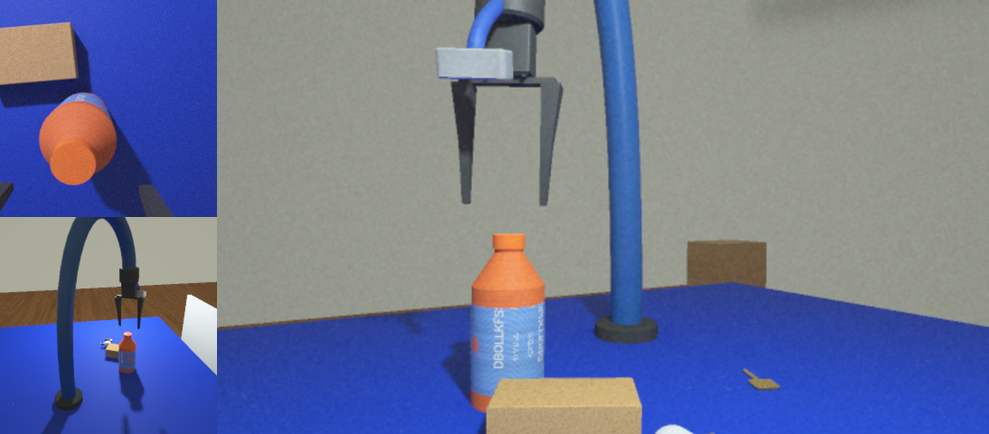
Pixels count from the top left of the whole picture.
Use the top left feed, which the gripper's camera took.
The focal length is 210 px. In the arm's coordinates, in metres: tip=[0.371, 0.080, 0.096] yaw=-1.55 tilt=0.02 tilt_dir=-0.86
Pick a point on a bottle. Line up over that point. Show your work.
Bottle: pixel (75, 149)
Going straight down, the gripper lands at: (79, 164)
Error right in the image ≈ -0.004 m
Error up in the image ≈ 0.010 m
Image right, in the arm's axes = (cos(yaw), sin(yaw)) = (cos(-1.55), sin(-1.55)) = (0.021, -1.000)
Image up, in the arm's axes = (-sin(yaw), cos(yaw)) = (1.000, 0.021)
Move = error right × image right + error up × image up = -0.004 × (0.021, -1.000) + 0.010 × (1.000, 0.021) = (0.010, 0.004) m
Goal = tip + move = (0.371, 0.080) + (0.010, 0.004) = (0.381, 0.084) m
Length of the move = √(0.010² + 0.004²) = 0.011 m
Lined up to begin with (within 0.02 m)? 0.011 < 0.02, so yes
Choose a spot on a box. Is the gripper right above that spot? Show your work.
Box: pixel (23, 54)
Going straight down, the gripper lands at: (79, 164)
Error right in the image ≈ -0.068 m
Error up in the image ≈ 0.075 m
Image right, in the arm's axes = (cos(yaw), sin(yaw)) = (cos(-1.55), sin(-1.55)) = (0.021, -1.000)
Image up, in the arm's axes = (-sin(yaw), cos(yaw)) = (1.000, 0.021)
Move = error right × image right + error up × image up = -0.068 × (0.021, -1.000) + 0.075 × (1.000, 0.021) = (0.074, 0.070) m
Goal = tip + move = (0.371, 0.080) + (0.074, 0.070) = (0.445, 0.150) m
Length of the move = √(0.074² + 0.070²) = 0.102 m
Lined up (within 0.02 m)? 0.102 ≥ 0.02, so no
